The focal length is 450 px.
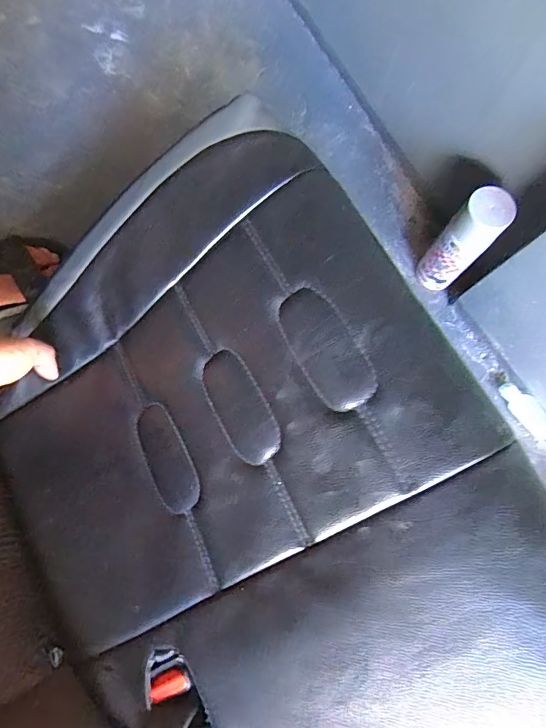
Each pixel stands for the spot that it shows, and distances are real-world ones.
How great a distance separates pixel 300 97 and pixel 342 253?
1.951 ft

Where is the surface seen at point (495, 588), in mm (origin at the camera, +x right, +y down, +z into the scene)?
(165, 167, 333)

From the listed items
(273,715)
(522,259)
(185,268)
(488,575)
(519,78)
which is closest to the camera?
(488,575)

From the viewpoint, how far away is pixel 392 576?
0.362 m

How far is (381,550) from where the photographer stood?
36.8 centimetres

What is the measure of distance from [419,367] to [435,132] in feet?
3.058

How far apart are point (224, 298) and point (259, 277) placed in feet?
0.142

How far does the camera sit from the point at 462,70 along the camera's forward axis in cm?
85.9

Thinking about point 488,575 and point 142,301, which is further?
point 142,301

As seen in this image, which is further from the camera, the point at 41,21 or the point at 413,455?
the point at 41,21

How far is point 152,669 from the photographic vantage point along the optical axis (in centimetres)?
43.8

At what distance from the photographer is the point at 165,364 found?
19.09 inches

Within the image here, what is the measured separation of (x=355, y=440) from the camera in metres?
0.385

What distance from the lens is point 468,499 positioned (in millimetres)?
351

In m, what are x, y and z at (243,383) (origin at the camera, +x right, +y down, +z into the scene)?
(-0.029, 0.019, 0.441)

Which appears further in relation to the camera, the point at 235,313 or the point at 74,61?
the point at 74,61

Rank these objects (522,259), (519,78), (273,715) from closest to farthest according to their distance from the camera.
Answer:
(273,715) < (522,259) < (519,78)

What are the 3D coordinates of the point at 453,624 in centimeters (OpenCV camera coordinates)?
(13.7, 19.7, 34.0)

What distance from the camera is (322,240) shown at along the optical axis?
0.427 meters

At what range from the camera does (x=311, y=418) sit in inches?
15.86

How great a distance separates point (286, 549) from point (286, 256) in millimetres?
272

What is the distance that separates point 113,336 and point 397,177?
61.5cm

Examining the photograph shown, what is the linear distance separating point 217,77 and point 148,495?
781 mm
